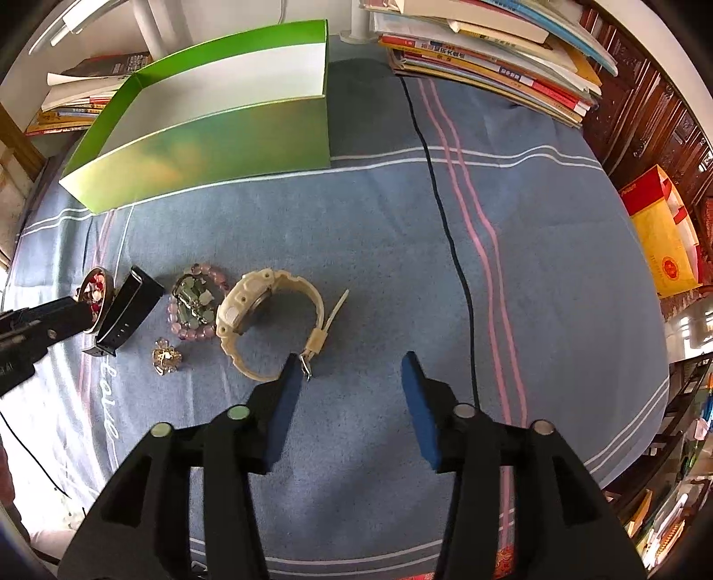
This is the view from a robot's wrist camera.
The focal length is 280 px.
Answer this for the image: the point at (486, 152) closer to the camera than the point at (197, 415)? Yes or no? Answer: no
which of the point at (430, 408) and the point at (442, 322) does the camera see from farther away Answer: the point at (442, 322)
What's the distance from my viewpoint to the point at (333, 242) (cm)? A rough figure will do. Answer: about 19 cm
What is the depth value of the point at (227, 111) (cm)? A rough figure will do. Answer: about 14 cm
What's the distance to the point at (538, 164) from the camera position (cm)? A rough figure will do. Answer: about 22 cm
